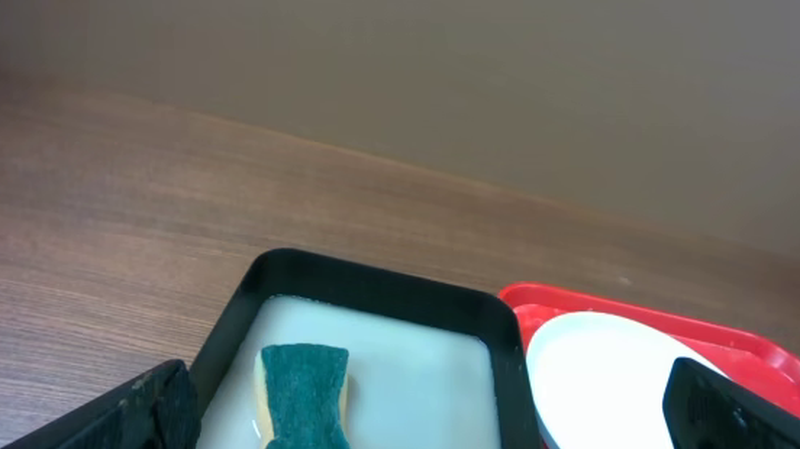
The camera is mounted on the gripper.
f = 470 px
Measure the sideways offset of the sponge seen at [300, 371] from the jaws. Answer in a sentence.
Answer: With respect to the gripper tips, the lateral displacement of the sponge is 7.1 centimetres left.
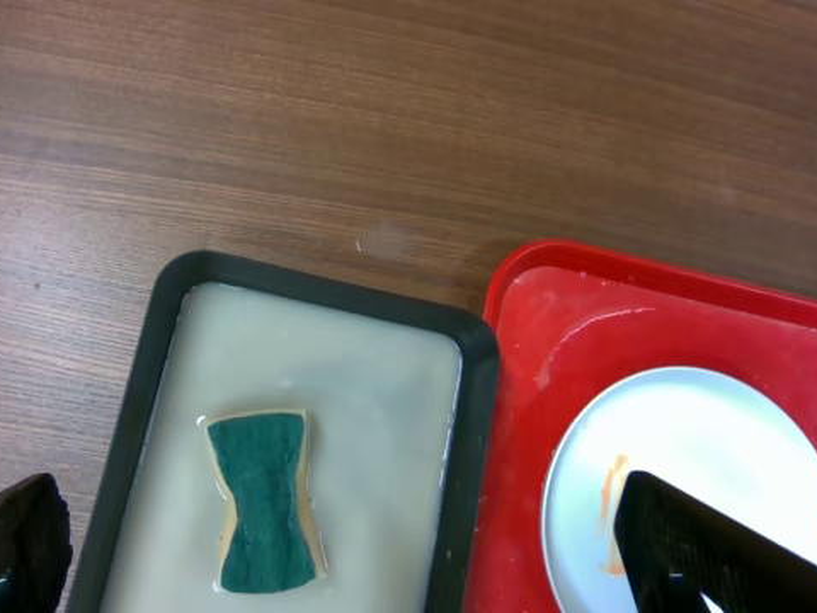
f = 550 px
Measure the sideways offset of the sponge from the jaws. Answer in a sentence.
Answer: With respect to the gripper tips, the lateral displacement of the sponge is 3.5 centimetres left.
